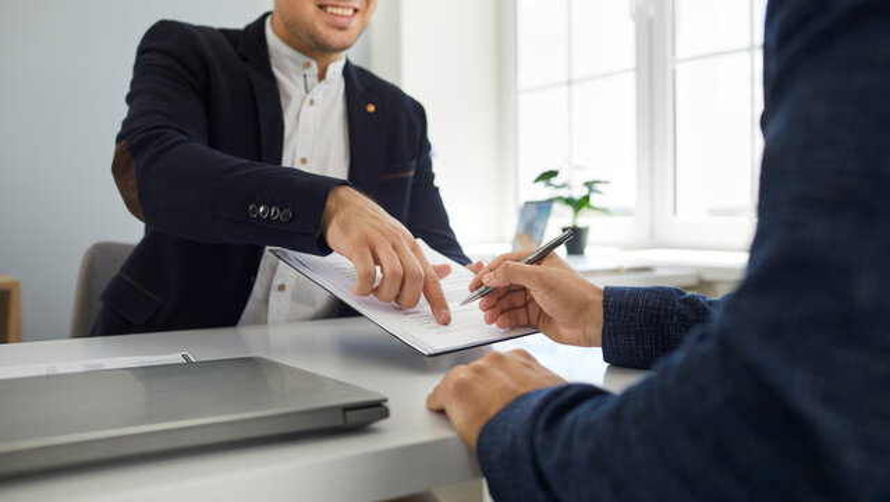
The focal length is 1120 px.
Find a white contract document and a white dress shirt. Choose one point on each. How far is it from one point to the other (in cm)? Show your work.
White contract document: at (410, 318), depth ≈ 113.1 cm
White dress shirt: at (311, 156), depth ≈ 168.1 cm
Offset across the image ≈ 26.7 cm
Depth offset = 168.1 - 113.1 = 55.0 cm
Distance = sqrt(offset across the image^2 + depth offset^2) = sqrt(26.7^2 + 55.0^2) = 61.1 cm
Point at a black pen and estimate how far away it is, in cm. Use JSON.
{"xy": [525, 261], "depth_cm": 117.8}
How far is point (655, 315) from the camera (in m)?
1.076
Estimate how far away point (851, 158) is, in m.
0.715
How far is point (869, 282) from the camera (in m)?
0.704
